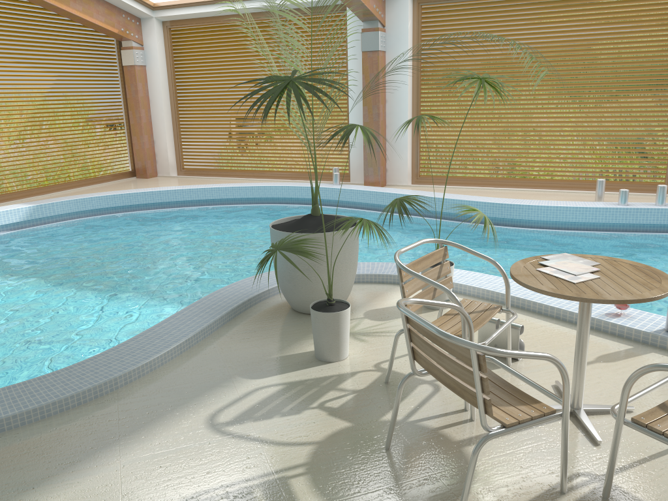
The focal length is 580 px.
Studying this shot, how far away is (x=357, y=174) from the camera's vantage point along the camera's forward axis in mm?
10138

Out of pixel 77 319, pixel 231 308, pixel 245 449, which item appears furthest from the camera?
pixel 77 319

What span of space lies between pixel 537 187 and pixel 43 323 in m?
7.30

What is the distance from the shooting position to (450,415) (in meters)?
2.88

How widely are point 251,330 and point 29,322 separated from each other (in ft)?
7.42

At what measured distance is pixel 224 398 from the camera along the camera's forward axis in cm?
311

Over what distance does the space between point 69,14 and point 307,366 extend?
9022mm

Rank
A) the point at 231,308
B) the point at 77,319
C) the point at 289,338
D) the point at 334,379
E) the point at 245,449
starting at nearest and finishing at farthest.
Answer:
the point at 245,449 < the point at 334,379 < the point at 289,338 < the point at 231,308 < the point at 77,319

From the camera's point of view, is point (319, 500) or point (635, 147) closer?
point (319, 500)

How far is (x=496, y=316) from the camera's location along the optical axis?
4.12 meters

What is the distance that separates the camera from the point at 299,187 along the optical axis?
382 inches

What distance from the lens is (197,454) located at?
263 cm

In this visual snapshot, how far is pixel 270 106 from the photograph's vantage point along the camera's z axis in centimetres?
272

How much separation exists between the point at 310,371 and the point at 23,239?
20.4 feet

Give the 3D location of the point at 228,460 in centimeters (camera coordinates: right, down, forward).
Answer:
(-47, 94, 257)

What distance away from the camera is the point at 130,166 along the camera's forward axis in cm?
1220

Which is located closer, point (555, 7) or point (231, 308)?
point (231, 308)

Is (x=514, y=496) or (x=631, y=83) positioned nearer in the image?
(x=514, y=496)

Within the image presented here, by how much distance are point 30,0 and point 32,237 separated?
4.04 metres

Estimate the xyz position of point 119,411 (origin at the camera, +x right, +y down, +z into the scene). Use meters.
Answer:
(-1.11, 0.84, 3.00)

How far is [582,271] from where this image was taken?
2709mm

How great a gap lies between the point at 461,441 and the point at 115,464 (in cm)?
157

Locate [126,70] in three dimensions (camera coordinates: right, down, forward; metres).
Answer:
(-4.04, -3.51, 11.25)
